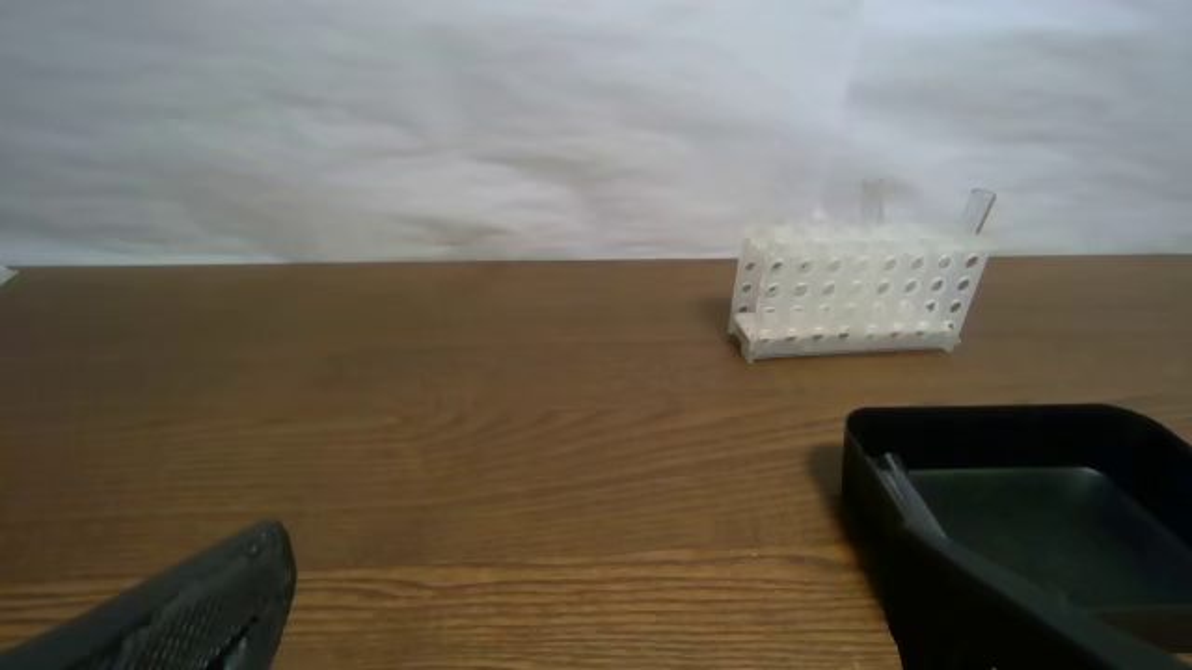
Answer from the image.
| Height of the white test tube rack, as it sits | 9.1 centimetres |
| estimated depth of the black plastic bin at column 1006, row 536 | 32.0 centimetres |
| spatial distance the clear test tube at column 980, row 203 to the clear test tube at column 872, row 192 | 12.2 centimetres |
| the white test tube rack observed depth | 44.9 centimetres |
